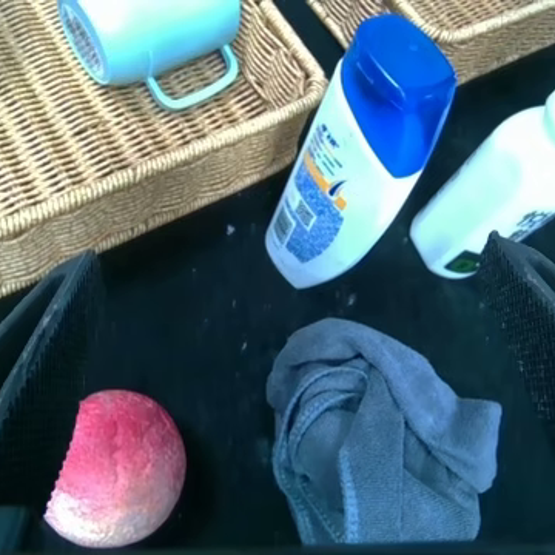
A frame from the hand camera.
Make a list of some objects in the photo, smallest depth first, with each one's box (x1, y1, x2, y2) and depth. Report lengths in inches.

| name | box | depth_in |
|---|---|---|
| white plastic bottle | [265, 15, 456, 288] | 7.6 |
| red peach | [45, 390, 187, 547] | 7.8 |
| gray cloth | [267, 319, 501, 544] | 8.8 |
| light blue mug | [59, 0, 240, 111] | 11.7 |

